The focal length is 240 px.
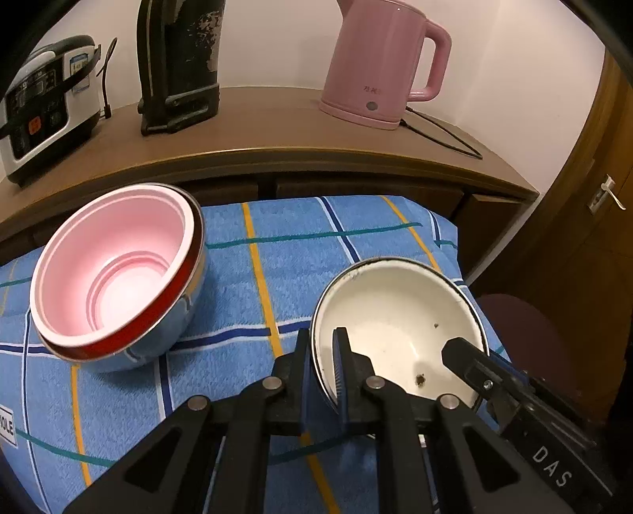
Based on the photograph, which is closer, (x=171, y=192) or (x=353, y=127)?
(x=171, y=192)

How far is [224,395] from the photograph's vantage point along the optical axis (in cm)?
12.0

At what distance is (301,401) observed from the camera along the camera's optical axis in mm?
73

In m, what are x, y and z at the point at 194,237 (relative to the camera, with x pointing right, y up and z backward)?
(-0.061, 0.017, -0.108)

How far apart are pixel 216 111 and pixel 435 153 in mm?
330

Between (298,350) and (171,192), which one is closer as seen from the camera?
(298,350)

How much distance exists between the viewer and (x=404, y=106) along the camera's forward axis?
319mm

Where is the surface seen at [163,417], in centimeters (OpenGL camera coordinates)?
(-9.1, -8.5, -10.2)

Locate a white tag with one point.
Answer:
[6, 427]

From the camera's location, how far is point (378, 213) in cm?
24.9

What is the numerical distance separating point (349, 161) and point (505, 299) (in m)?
0.450

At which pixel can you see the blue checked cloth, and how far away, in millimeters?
[276,229], 206 millimeters

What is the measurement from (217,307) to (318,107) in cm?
37.4

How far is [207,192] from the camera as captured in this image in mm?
223

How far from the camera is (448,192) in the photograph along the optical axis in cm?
34.5

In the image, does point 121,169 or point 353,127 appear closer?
point 121,169

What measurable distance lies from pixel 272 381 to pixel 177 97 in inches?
11.82

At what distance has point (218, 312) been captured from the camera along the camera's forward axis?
0.492ft

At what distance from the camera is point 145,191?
125 mm
